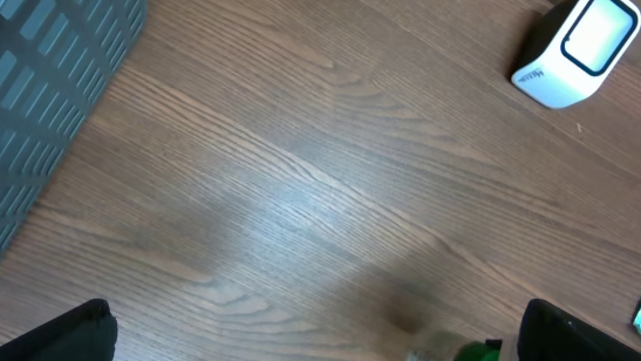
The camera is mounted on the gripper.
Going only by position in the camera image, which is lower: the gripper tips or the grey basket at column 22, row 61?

The gripper tips.

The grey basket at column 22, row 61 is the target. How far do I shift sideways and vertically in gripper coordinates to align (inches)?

Left: 5.7 in / up: 1.8 in.

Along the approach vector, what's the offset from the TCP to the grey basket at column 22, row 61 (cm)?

13.6 cm.

